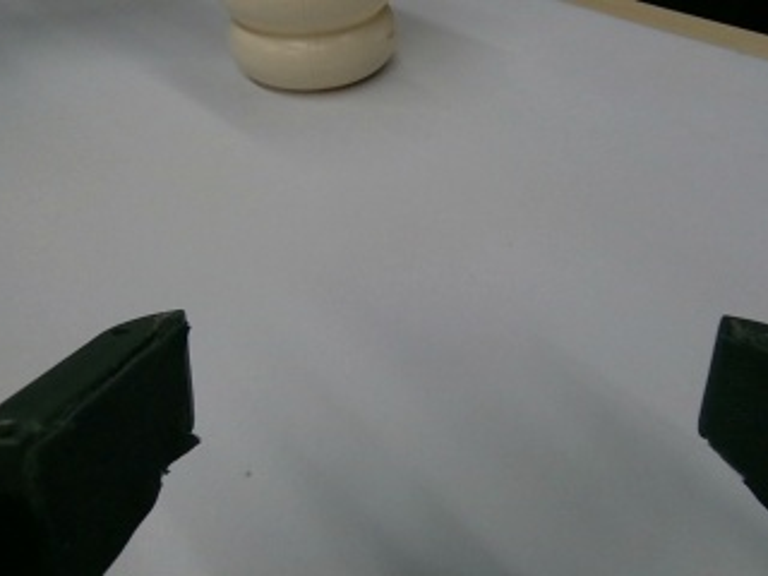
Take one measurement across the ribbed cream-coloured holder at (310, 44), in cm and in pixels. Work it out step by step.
Real size ≈ 9.5 cm
Edge pixels: (231, 45), (394, 45)
Size in the image = 394 − 231 = 163 px
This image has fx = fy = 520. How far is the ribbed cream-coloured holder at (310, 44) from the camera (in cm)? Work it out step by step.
Depth = focal length × real size ÷ size in the image = 520 × 9.5 ÷ 163 = 30.3 cm
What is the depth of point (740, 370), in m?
0.07
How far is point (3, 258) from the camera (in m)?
0.22
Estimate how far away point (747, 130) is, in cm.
26.8
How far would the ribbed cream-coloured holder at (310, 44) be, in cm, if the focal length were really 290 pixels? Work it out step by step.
Depth = focal length × real size ÷ size in the image = 290 × 9.5 ÷ 163 = 16.9 cm
